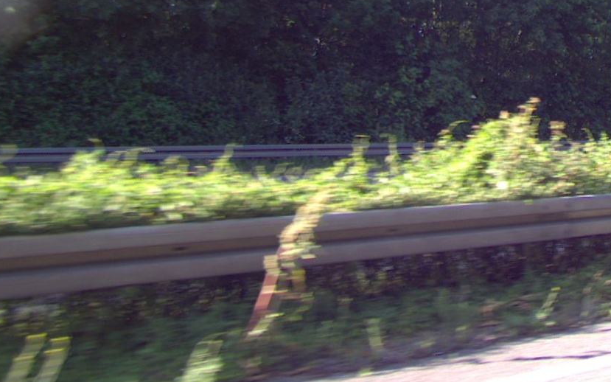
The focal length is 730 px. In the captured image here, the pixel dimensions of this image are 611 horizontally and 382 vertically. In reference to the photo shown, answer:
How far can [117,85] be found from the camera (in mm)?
20638

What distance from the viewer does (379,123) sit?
2323 centimetres

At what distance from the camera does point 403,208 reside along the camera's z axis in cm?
476

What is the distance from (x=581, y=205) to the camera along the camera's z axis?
5.43 m

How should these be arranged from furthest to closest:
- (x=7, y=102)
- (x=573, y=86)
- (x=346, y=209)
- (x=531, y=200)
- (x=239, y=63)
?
(x=573, y=86) → (x=239, y=63) → (x=7, y=102) → (x=531, y=200) → (x=346, y=209)

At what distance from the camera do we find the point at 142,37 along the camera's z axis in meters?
21.0

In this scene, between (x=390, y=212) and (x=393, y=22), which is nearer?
(x=390, y=212)

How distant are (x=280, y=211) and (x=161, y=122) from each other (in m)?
16.8

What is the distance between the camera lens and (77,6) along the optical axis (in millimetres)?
19451

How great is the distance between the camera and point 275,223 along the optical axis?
13.0 feet

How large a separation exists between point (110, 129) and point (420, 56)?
31.9ft

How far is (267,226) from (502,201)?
5.68 feet

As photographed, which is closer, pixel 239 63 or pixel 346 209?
pixel 346 209

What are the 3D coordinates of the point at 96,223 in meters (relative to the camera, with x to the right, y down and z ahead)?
(-1.07, 0.15, 4.23)

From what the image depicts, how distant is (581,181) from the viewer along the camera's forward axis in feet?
18.7

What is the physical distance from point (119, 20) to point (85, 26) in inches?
32.6

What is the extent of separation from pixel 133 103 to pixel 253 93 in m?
3.41

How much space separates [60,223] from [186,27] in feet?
58.7

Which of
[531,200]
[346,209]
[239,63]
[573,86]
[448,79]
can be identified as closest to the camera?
[346,209]

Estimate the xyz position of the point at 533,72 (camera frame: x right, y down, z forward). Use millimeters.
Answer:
(8011, -3949, 24596)

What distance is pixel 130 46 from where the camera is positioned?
20.7 m

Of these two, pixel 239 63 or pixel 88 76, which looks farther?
pixel 239 63

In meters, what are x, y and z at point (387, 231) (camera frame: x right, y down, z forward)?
(0.54, 0.26, 4.83)
